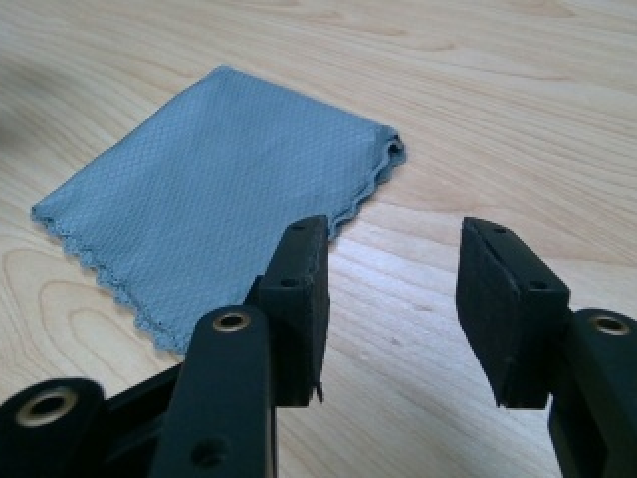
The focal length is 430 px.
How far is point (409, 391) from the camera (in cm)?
13.5
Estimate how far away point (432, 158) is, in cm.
19.3
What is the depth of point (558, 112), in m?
0.20
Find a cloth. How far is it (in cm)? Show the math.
Pixel: (247, 158)
Endpoints: (103, 283), (332, 107)
Size in pixels = sqrt((332 - 103)^2 + (283 - 107)^2) = 289 px
True size ≈ 12.8 cm
Depth = focal length * true size / size in pixels = 430 * 12.8 / 289 = 19.0 cm
